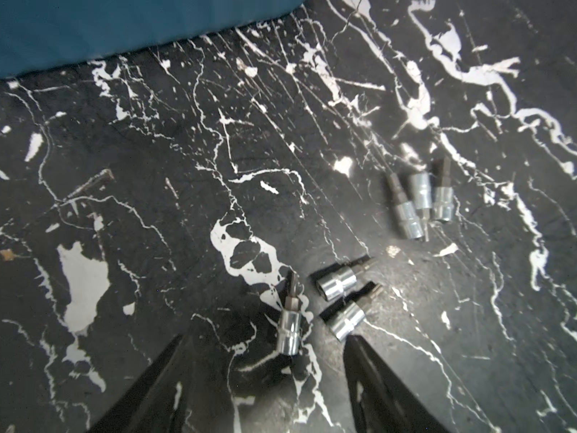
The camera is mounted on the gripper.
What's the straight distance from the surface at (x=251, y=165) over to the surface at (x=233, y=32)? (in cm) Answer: approx. 8 cm
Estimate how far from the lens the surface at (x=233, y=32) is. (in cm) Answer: approx. 14 cm
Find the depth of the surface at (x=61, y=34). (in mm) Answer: approx. 102 mm
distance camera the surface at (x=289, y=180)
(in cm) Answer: approx. 13 cm
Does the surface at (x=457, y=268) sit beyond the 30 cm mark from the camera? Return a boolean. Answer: false
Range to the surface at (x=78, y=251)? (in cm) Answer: approx. 12 cm
